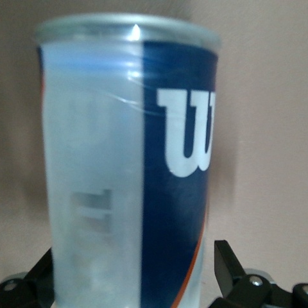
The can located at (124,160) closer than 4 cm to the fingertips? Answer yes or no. no
